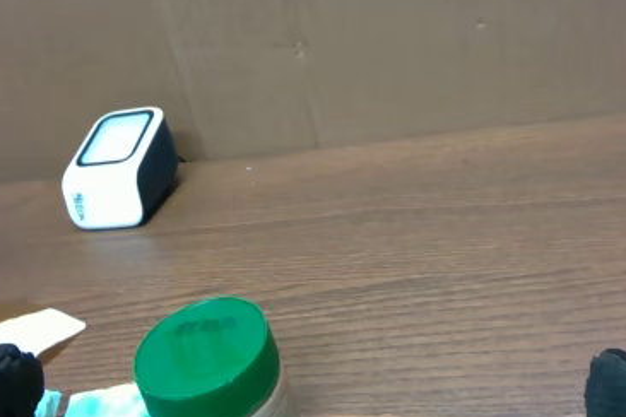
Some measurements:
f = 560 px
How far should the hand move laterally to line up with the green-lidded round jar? 5.2 cm to the left.
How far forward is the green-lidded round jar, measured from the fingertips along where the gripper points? About 11.8 cm.
